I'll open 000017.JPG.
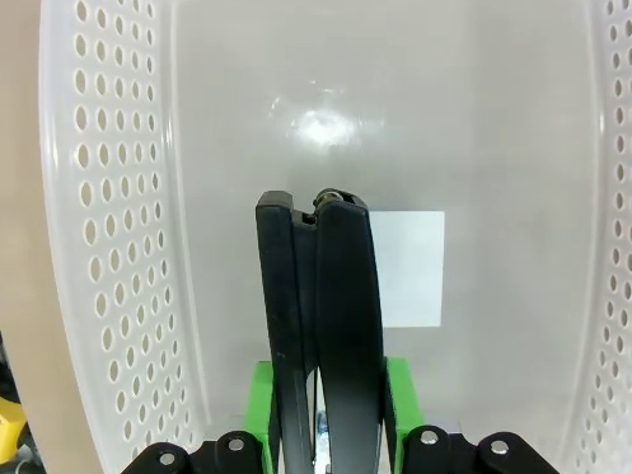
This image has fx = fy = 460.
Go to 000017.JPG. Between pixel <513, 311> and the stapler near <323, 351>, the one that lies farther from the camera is pixel <513, 311>.
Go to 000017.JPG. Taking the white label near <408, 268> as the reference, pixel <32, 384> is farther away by 32mm.
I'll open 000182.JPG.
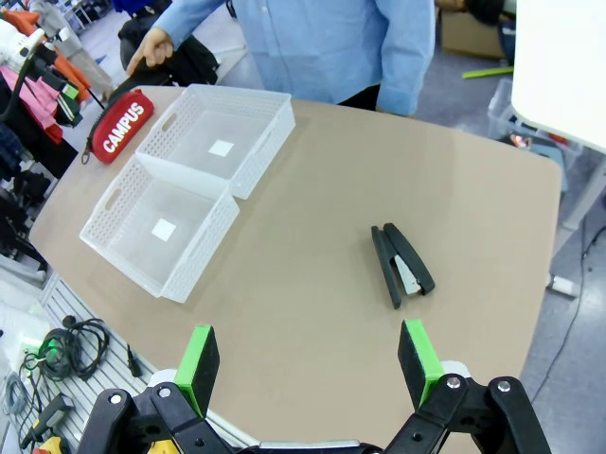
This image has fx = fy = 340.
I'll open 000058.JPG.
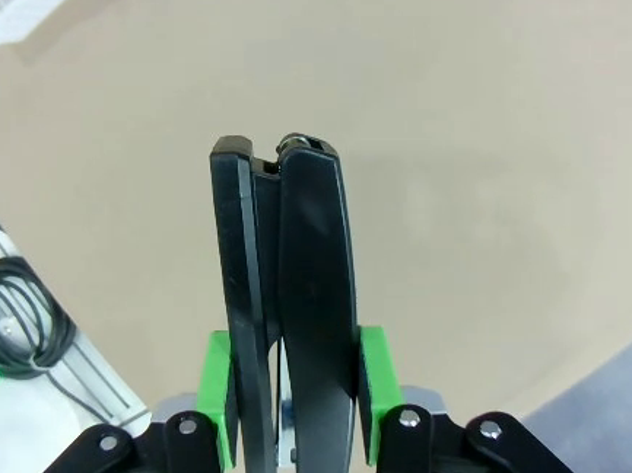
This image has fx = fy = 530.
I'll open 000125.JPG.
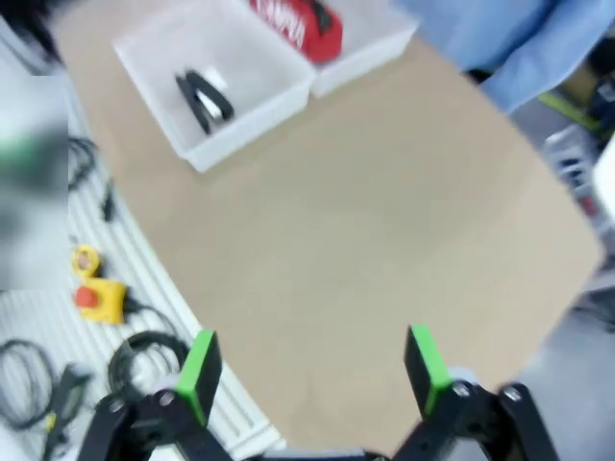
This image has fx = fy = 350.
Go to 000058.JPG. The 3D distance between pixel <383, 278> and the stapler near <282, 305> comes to 281mm.
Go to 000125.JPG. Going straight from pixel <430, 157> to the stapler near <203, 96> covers 369mm.
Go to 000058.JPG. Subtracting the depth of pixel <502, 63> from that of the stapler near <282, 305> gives -226mm.
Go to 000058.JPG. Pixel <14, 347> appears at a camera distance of 565mm.
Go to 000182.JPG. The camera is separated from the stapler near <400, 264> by 460mm.
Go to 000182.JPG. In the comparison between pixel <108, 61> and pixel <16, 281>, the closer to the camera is pixel <16, 281>.
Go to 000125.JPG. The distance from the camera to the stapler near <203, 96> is 513mm.
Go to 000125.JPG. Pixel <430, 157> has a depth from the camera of 499mm.
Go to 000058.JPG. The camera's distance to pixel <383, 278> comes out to 405mm.
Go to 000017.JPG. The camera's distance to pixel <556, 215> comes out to 179mm.
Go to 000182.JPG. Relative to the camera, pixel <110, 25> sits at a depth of 3974mm.
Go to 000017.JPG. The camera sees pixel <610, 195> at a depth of 170mm.
